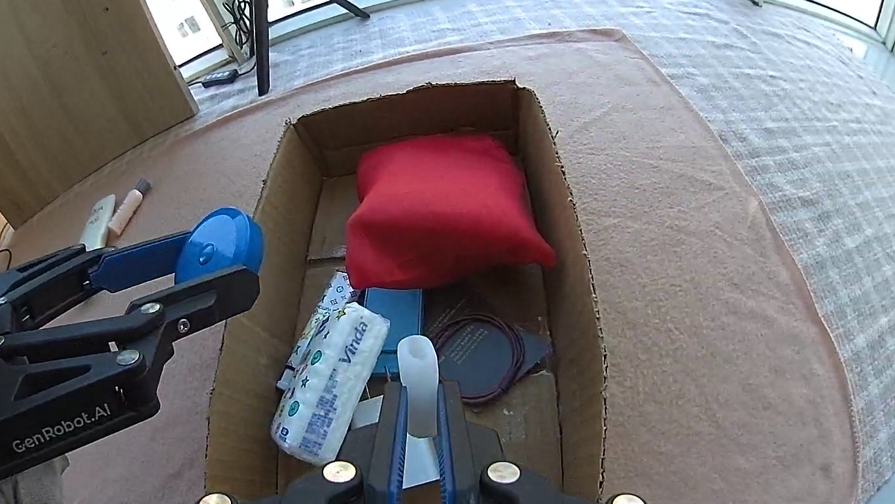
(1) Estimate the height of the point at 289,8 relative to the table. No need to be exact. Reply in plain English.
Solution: Its height is 37 mm.
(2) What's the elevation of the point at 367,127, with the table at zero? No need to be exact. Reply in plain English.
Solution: It's 44 mm up.
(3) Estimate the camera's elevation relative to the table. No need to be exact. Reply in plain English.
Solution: It's 217 mm up.
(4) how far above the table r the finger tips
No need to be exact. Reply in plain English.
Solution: The tips are 88 mm up.
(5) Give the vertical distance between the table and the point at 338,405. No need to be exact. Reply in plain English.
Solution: It's 55 mm up.
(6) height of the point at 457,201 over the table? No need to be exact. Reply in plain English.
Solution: It's 62 mm up.
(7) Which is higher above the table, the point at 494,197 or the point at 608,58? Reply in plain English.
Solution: It's the point at 494,197.
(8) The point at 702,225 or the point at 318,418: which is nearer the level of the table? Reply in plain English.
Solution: The point at 702,225 is lower.
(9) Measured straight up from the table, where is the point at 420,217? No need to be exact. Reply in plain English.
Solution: It's 62 mm up.
